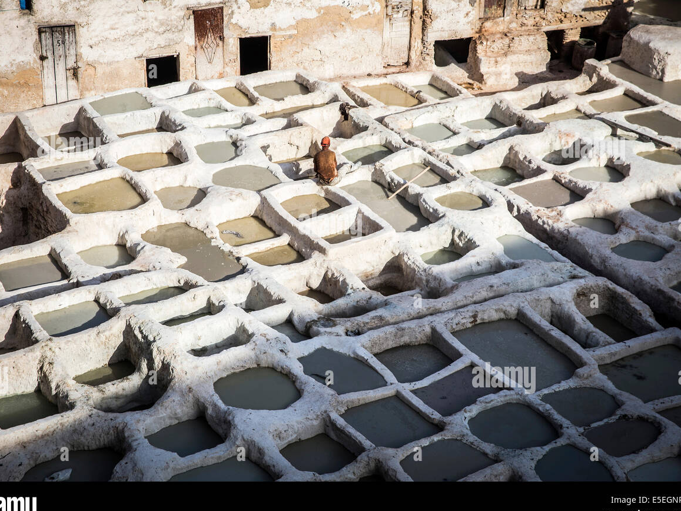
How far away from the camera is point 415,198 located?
46.4 ft

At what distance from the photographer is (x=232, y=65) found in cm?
1908

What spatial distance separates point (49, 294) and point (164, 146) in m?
4.69

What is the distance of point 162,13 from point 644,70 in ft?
34.9

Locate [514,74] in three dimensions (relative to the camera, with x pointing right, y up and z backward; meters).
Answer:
(4.41, 4.60, -21.49)

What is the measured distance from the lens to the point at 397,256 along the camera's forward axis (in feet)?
42.4

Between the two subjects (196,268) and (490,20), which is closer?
(196,268)

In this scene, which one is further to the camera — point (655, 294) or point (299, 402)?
point (655, 294)

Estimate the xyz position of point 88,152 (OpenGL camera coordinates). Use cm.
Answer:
(-435, 177, -1452)

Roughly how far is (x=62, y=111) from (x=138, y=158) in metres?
2.12

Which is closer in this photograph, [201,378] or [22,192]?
[201,378]

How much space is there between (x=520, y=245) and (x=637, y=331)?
7.29 ft

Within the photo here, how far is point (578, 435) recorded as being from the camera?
371 inches

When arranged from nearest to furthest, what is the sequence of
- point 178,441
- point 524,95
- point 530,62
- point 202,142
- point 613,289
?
point 178,441, point 613,289, point 202,142, point 524,95, point 530,62

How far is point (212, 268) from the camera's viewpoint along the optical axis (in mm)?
12213

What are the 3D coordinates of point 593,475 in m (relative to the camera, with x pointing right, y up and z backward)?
(2.66, -2.32, -8.94)

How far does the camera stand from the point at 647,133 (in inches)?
636

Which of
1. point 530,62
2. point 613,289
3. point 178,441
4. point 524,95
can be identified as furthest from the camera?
point 530,62

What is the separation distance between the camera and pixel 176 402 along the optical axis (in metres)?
9.52

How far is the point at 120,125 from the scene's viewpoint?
15.6m

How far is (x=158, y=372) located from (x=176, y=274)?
1.92 metres

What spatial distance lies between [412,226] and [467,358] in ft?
11.7

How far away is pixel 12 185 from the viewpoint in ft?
46.8
